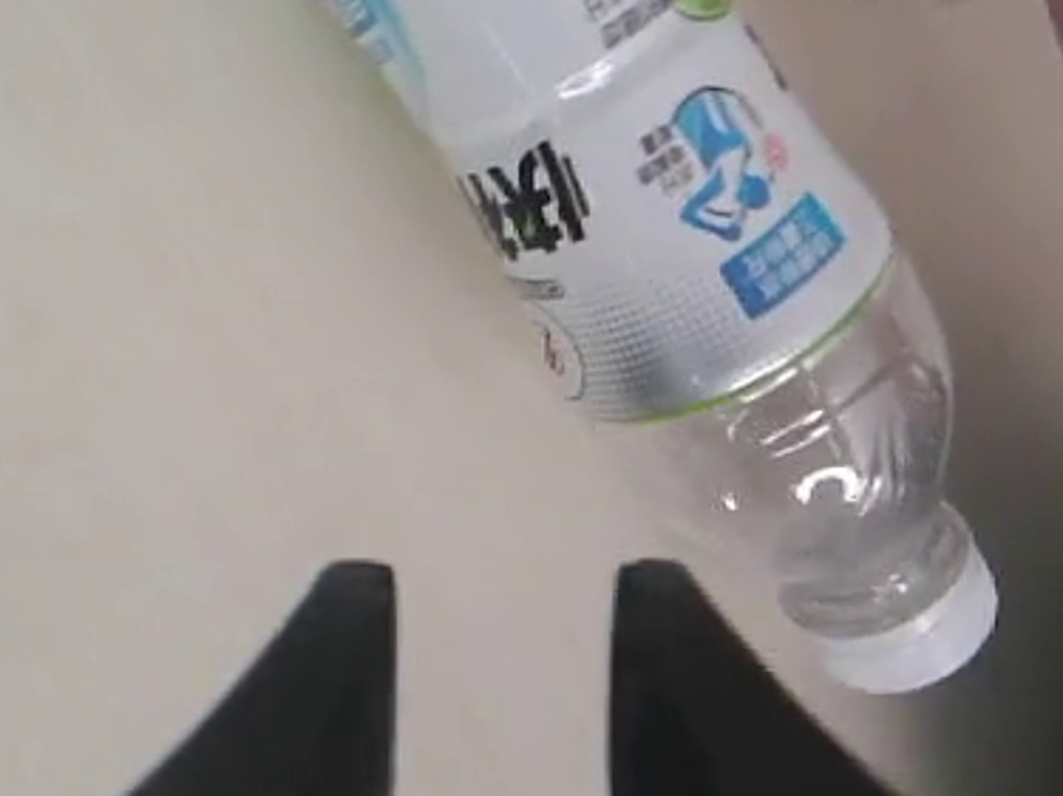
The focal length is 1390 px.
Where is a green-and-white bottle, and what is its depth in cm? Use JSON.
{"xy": [562, 131], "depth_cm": 22.4}
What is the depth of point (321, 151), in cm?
27.6
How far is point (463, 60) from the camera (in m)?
0.22
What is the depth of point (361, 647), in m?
0.10
